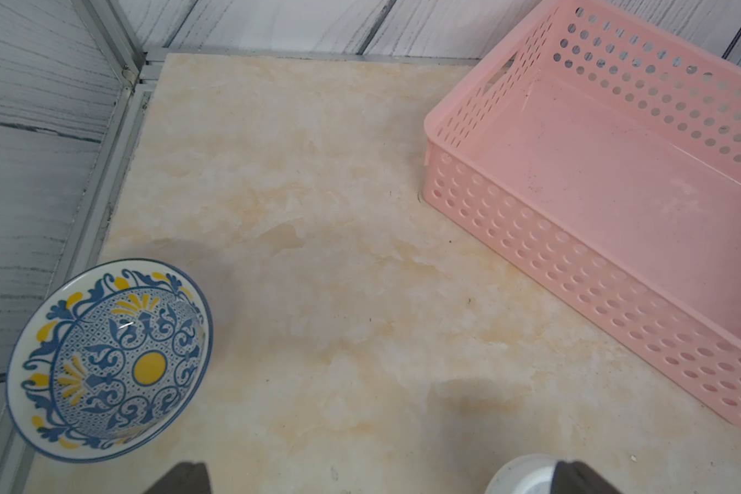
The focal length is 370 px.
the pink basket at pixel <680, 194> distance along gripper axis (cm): 28.8
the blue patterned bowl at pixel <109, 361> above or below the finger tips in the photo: above
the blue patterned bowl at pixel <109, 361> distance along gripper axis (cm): 14.6
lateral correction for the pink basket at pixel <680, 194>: right
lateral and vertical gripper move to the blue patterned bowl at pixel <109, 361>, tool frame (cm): left by 18.8, down by 9.4
